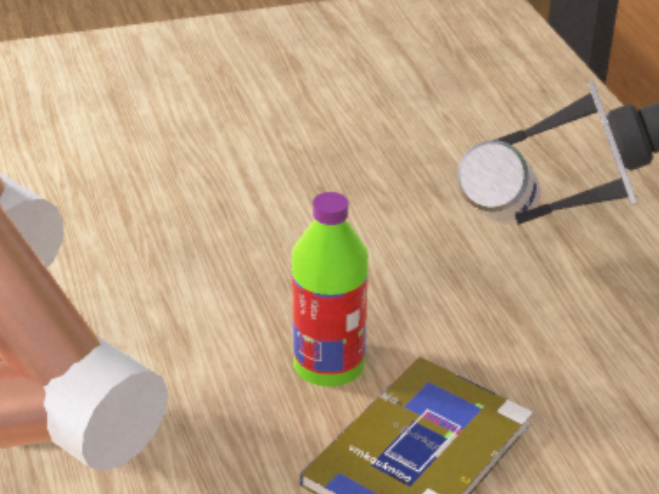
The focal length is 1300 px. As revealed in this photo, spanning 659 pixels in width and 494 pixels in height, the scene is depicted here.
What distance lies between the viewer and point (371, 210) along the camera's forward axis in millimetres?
1408

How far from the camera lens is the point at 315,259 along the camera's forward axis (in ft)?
3.663

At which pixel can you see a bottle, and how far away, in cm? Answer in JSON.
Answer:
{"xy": [329, 295], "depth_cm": 112.8}

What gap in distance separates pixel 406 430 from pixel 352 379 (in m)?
0.091

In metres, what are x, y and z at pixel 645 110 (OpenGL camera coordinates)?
(0.294, 0.127, -1.191)

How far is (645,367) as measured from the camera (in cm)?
121.5

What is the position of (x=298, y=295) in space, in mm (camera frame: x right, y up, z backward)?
(-27, -43, -1148)

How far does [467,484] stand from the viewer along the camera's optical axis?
1081 mm

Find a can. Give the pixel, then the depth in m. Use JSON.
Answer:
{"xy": [499, 182], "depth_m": 1.175}

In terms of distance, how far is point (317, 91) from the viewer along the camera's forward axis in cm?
159.8

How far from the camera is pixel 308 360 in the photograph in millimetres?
1184

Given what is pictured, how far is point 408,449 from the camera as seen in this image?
1113 mm

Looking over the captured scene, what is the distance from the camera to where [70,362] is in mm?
928
